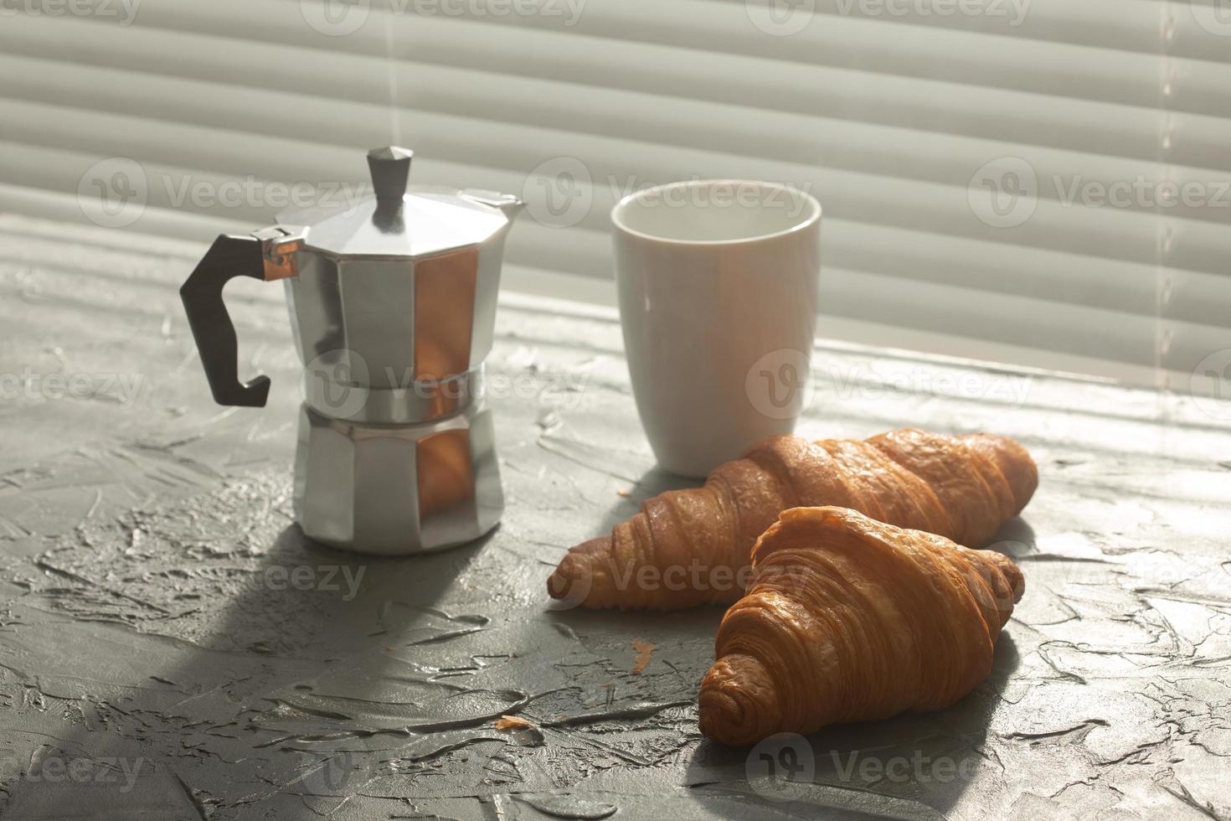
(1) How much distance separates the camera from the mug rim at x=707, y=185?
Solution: It's roughly 85.0 centimetres from the lens.
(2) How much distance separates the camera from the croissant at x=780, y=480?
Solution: It's roughly 76.4 centimetres from the lens.
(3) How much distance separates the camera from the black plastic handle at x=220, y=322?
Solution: It's roughly 75.4 centimetres from the lens.
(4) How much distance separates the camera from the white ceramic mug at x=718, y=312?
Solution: It's roughly 80.5 centimetres from the lens.
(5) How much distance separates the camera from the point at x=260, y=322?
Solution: It's roughly 99.1 centimetres from the lens.
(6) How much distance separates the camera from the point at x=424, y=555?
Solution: It's roughly 79.1 centimetres from the lens.
